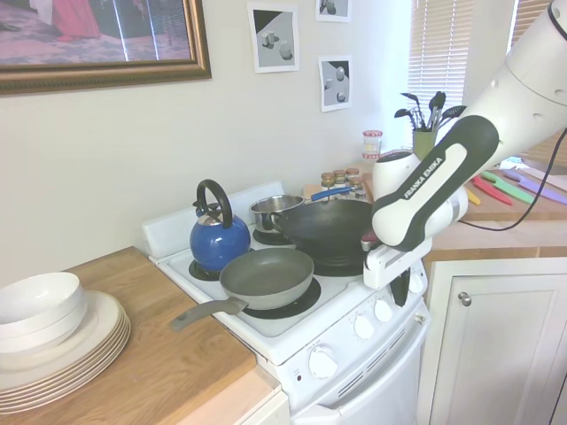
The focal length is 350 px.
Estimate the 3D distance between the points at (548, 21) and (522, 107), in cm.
8.7
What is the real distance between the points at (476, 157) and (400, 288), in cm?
40.1
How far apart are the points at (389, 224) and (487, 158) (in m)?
0.17
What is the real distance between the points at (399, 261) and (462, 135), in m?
0.35
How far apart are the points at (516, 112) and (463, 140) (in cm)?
6.1
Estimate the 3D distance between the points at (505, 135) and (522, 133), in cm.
1.8
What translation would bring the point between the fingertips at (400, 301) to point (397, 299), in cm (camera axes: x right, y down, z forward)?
-1.0, -0.6, -0.7
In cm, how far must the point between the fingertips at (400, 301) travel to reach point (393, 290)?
3.8
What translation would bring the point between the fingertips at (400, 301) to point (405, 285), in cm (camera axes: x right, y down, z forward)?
0.1, -4.2, -2.6
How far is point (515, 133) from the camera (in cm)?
41.3
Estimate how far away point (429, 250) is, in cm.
78.2
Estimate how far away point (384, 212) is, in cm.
55.6
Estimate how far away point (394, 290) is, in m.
0.78
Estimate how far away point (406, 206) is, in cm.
52.6
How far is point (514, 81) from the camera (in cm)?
40.1
